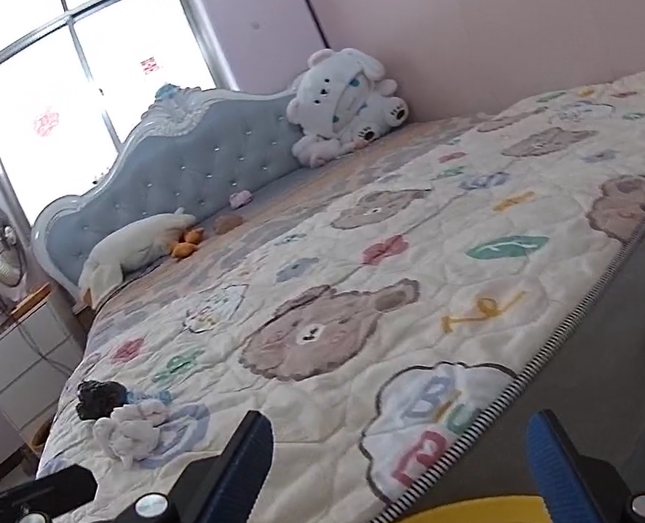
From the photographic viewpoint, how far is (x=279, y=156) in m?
2.493

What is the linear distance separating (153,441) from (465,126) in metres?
1.603

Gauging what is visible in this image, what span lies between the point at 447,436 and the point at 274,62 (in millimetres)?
2690

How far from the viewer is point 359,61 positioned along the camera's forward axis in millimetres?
2195

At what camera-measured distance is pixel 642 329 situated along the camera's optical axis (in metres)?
0.361

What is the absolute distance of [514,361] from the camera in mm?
329

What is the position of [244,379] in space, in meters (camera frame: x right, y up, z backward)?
(-0.095, -0.136, -0.511)

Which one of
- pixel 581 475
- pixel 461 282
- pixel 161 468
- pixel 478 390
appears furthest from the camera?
pixel 461 282

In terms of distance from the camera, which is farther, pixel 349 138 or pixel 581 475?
pixel 349 138

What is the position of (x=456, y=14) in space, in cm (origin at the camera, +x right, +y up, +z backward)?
(53.4, 110.5, -169.2)

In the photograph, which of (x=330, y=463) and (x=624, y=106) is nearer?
(x=330, y=463)

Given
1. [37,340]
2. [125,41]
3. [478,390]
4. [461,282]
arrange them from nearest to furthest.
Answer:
[478,390]
[461,282]
[37,340]
[125,41]

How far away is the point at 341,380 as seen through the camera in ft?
1.367

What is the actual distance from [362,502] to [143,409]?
0.326 meters

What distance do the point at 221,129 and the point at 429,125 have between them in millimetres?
1123

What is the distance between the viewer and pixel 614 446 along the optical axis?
362 millimetres

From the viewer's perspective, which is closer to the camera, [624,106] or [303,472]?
[303,472]

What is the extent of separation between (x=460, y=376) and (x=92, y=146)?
2.618 meters

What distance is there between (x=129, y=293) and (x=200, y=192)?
913mm

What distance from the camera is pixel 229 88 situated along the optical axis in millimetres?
2566

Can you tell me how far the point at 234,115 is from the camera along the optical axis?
239.6cm

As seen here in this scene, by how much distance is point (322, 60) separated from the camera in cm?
223.5

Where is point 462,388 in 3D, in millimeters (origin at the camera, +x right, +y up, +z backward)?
(109, -99, -329)
